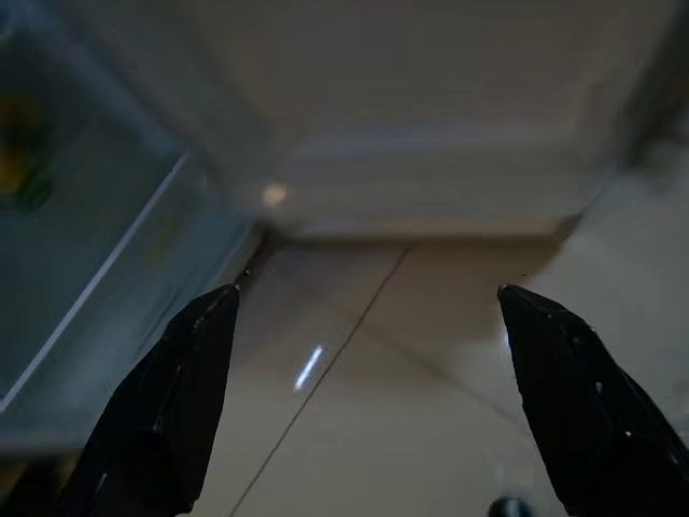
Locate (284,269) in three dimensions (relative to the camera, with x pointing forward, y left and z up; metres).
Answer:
(0.884, 0.125, -0.024)

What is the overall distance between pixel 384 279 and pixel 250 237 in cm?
27.2

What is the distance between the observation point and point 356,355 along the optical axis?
80.8 cm

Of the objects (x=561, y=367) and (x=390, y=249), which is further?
(x=390, y=249)

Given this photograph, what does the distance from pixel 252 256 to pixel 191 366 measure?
32.59 inches

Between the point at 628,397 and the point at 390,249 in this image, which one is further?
the point at 390,249

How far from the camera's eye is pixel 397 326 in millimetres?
815

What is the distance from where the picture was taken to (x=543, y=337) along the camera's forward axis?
89mm

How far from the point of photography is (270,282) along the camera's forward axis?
2.881 ft

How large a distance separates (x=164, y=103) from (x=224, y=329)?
1.442 feet

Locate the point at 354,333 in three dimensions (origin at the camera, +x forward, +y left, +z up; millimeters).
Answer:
(822, -14, -141)

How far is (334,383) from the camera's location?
0.796m

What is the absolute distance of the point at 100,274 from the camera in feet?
1.925

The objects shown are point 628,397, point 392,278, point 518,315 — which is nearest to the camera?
point 628,397

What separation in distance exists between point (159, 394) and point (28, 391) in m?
0.664

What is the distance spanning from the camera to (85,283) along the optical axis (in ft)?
2.226

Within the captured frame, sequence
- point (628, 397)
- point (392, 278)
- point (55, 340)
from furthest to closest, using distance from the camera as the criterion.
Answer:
point (392, 278) > point (55, 340) > point (628, 397)

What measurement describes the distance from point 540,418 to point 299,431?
0.749 metres

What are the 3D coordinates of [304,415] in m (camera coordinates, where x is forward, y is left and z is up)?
(0.785, 0.077, -0.281)

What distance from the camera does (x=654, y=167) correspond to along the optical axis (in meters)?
0.856

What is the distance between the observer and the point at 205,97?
46.5cm

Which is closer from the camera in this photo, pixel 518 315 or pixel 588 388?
pixel 588 388

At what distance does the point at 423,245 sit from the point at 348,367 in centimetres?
27.4
